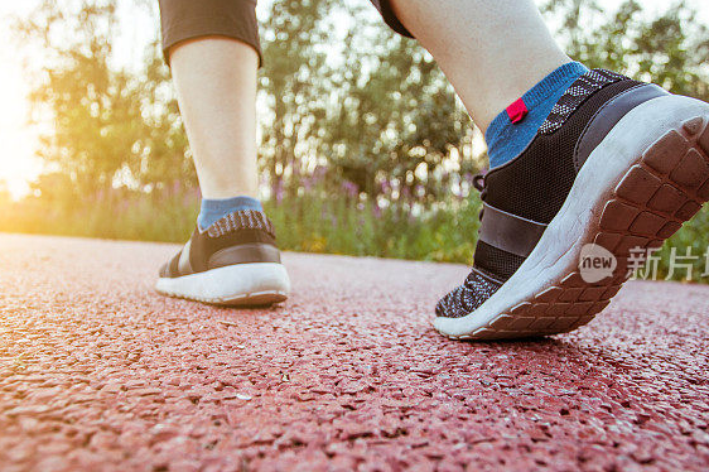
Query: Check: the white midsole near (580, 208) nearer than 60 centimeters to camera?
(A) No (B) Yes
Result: (B)
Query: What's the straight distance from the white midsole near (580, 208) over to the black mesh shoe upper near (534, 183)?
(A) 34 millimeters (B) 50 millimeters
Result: (B)
